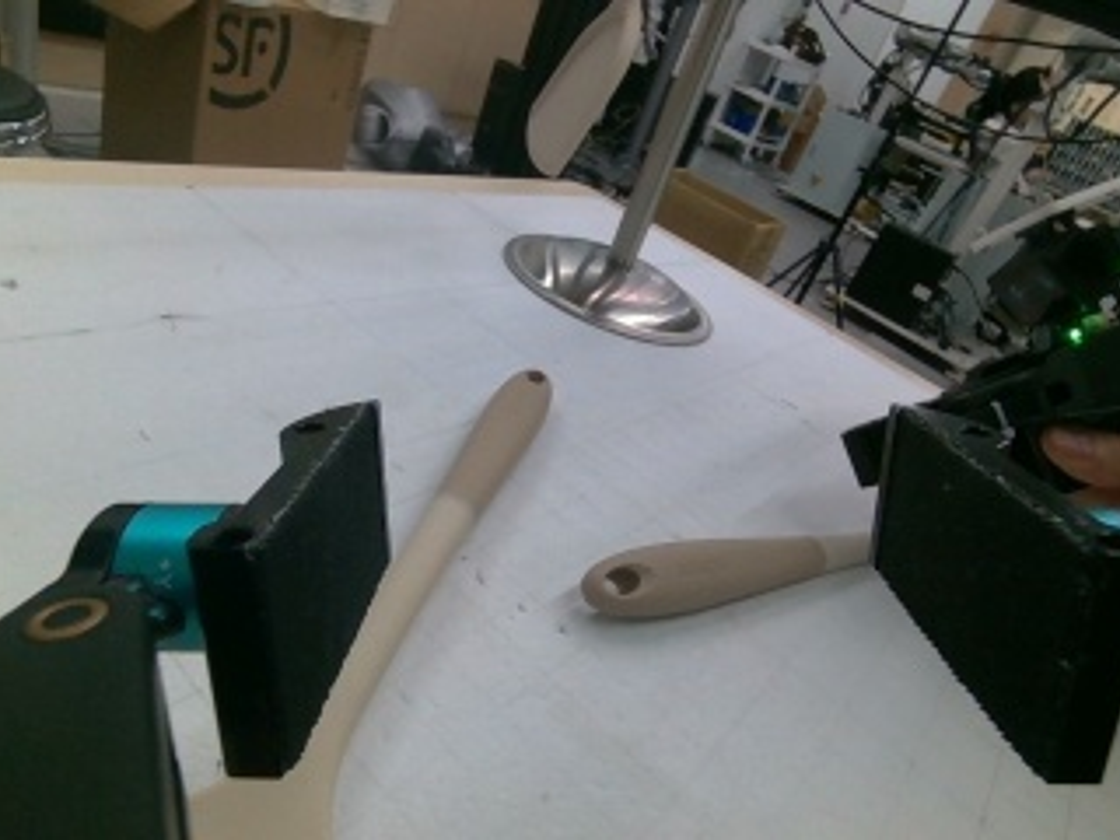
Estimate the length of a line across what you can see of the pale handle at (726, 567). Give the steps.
Real size ≈ 2.1 cm
Endpoints: (722, 540), (731, 599)
Apparent size = √((731 − 722)² + (599 − 540)²) = 60 px
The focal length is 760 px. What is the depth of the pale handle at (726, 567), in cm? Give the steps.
Depth = focal length × real size / apparent size = 760 × 2.1 / 60 = 26.6 cm
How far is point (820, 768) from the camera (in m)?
0.227
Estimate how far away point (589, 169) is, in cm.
351.0
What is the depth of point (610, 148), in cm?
366.1
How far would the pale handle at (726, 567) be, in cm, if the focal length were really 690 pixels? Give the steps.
Depth = focal length × real size / apparent size = 690 × 2.1 / 60 = 24.1 cm
